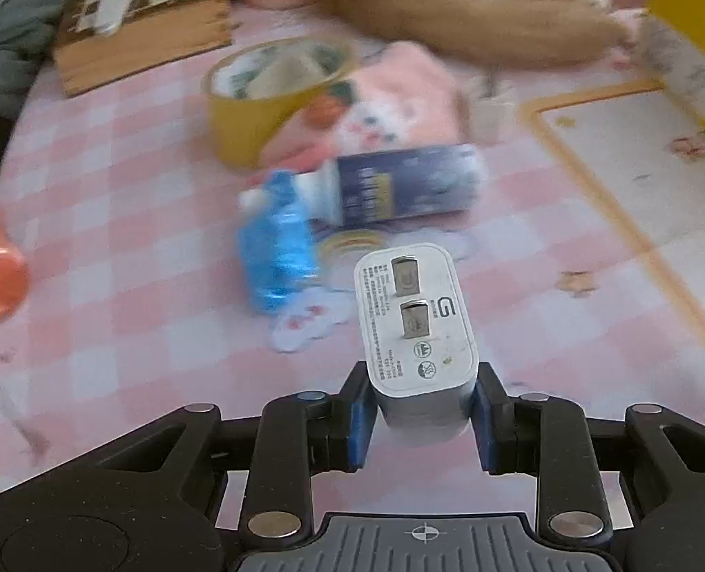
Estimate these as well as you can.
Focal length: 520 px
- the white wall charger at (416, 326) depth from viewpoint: 12.1 cm
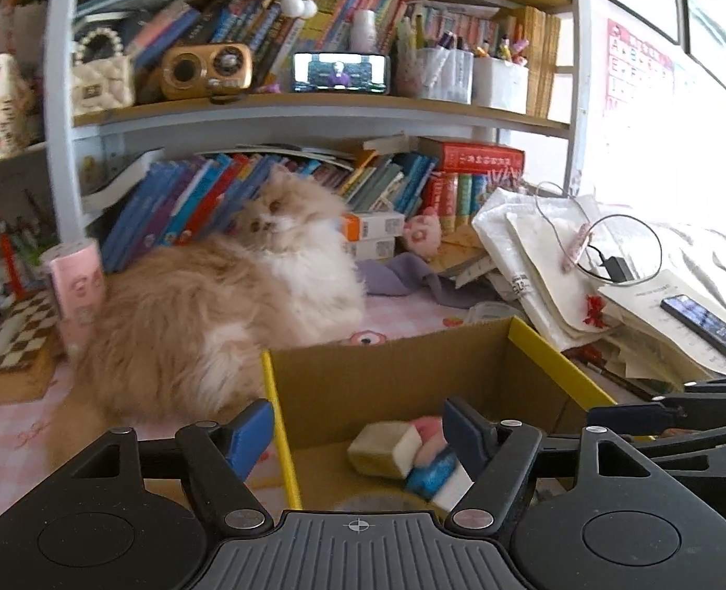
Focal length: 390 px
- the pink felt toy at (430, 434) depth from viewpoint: 31.7 cm
